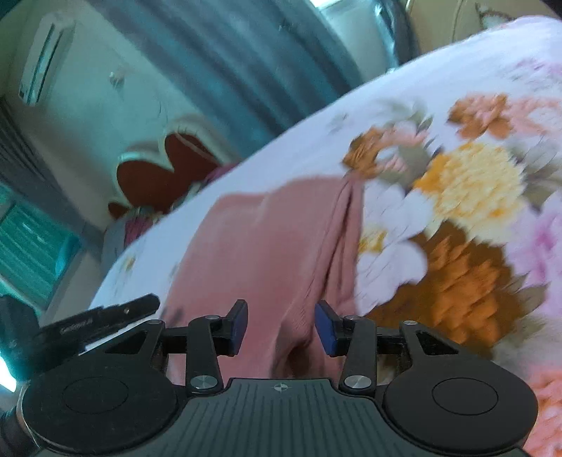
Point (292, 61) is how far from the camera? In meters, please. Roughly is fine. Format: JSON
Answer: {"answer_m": 1.02}
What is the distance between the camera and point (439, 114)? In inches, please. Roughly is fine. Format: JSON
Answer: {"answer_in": 10}
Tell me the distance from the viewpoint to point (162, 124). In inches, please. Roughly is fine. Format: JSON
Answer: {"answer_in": 56}
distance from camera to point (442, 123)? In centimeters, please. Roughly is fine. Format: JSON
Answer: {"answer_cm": 25}
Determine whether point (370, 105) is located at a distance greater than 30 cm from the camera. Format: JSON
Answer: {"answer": true}
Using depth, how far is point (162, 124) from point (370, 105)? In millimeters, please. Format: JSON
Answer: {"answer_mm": 1488}
